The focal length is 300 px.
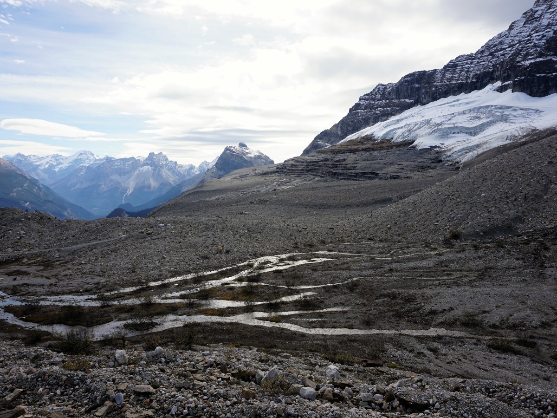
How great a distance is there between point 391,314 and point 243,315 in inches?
422

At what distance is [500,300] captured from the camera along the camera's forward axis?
856 inches

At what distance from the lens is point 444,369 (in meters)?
14.9

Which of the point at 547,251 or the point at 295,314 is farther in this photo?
the point at 547,251

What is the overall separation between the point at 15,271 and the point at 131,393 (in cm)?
3298

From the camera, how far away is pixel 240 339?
18.6 metres

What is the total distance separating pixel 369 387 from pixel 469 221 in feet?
107

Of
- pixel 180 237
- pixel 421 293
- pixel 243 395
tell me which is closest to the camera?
pixel 243 395

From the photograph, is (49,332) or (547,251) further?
(547,251)

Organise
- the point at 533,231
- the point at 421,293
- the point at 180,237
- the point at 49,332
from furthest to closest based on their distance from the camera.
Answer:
the point at 180,237, the point at 533,231, the point at 421,293, the point at 49,332

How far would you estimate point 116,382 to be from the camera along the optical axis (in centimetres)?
1198

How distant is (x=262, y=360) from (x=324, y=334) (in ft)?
18.2

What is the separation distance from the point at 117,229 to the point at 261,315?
34.4 meters

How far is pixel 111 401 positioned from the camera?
1080 cm

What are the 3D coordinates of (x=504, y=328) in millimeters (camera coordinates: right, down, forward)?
(13905, 7331, 18750)

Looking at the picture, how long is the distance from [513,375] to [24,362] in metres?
22.9

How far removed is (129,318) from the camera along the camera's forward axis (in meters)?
22.1

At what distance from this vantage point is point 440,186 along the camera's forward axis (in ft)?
164

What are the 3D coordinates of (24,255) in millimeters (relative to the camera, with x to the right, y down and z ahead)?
(-33114, 6090, 39750)

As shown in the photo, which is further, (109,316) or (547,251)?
(547,251)

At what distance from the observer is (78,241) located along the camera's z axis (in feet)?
143

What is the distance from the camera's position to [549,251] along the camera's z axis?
28.3 metres

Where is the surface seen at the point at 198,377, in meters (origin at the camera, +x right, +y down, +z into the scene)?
(-3.30, 6.92, 12.53)
